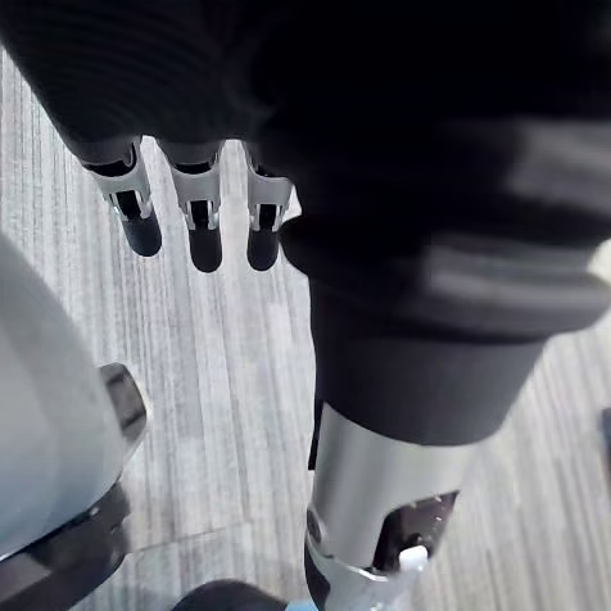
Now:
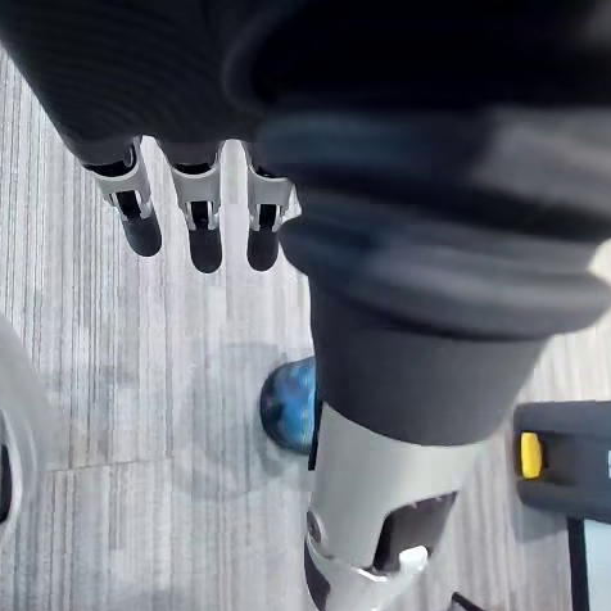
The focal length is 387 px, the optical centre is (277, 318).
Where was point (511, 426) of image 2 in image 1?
[602, 435]
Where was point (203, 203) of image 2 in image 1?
on the gripper
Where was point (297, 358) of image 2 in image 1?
hidden
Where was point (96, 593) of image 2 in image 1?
out of view
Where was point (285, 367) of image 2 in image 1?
hidden
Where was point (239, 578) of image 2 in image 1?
out of view
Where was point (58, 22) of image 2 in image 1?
on the gripper
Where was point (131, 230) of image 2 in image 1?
on the gripper
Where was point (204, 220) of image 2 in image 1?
on the gripper
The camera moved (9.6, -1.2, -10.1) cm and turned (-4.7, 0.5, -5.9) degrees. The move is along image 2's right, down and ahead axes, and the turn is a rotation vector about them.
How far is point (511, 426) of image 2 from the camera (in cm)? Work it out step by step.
In image 1: (602, 435)
Lens distortion: small
Corrected for the turn = (602, 435) rotated by (4.7, -0.5, 5.9) degrees = (577, 432)
Parallax in x = 577 - 511 = 66 px
Pixels from centre = 577 - 277 = 300 px
Depth = (focal length * move right - pixels from centre * move ahead) / parallax = (387 * 9.6 - 300 * (-10.1)) / 66 = (3715.2 - (-3030)) / 66 = 6745.2 / 66 = 102.2 cm
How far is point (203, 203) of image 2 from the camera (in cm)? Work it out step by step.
In image 1: it moves with the camera, so can't triangulate
Depth by eye: about 15.3 cm
